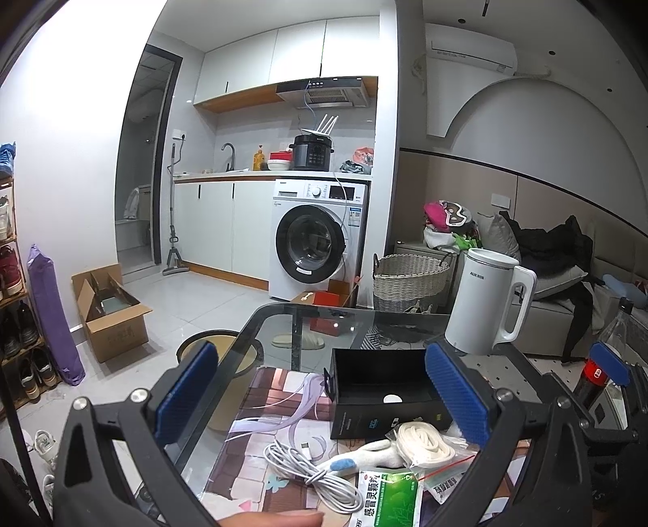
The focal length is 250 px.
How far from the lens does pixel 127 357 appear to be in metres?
0.859

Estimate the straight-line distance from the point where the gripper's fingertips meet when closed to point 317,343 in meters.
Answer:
0.431

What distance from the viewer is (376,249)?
147.9 cm

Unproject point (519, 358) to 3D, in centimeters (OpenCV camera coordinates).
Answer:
(48.6, 22.0, 44.1)

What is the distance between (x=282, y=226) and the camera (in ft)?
5.136

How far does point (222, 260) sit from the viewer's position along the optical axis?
1973 mm

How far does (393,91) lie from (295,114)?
3.582 feet

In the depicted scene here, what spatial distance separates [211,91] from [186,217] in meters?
1.273

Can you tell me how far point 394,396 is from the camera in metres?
0.348

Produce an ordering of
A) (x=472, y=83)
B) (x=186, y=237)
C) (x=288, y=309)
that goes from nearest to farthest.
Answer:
(x=288, y=309) → (x=472, y=83) → (x=186, y=237)

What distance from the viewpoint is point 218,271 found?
2.019m

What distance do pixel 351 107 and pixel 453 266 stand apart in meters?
1.552

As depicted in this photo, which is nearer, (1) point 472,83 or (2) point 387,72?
(2) point 387,72

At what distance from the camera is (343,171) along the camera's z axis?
1535mm

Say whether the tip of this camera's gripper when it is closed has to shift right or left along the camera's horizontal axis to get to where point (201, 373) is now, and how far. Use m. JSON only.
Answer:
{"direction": "left", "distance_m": 0.050}

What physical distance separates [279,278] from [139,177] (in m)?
1.662

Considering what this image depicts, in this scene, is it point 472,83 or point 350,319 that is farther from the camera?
point 472,83

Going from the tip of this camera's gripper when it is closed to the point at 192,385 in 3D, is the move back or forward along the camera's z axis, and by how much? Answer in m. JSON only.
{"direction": "back", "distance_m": 0.052}

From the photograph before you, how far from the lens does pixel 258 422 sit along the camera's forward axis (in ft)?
0.940

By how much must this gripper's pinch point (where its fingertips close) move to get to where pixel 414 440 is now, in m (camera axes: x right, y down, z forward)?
(0.104, 0.157, 0.087)

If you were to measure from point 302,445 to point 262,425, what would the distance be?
6.4cm

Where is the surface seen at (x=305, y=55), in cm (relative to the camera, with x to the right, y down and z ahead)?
(-13.1, -171.2, 143.8)

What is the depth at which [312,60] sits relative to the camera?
1439mm

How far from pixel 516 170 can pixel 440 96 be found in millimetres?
884

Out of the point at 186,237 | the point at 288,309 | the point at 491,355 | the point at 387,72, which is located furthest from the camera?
the point at 186,237

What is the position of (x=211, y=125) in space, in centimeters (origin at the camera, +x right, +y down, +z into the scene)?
(-120.6, -157.4, 218.7)

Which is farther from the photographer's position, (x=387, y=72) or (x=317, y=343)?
(x=387, y=72)
